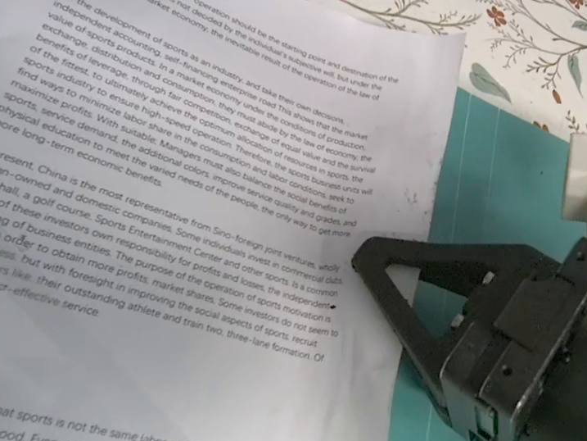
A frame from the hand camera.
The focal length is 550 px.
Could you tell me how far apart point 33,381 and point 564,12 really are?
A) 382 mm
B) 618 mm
A
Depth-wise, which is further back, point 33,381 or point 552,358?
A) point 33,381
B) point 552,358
A
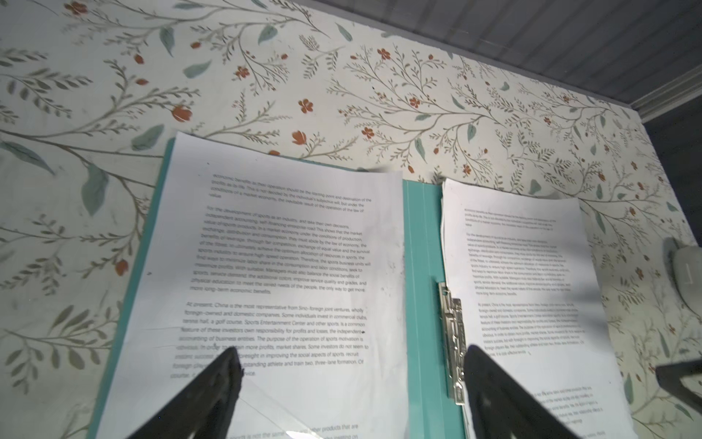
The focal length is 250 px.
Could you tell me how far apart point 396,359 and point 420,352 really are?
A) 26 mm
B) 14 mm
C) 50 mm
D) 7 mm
A
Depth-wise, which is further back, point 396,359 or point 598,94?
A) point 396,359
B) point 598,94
B
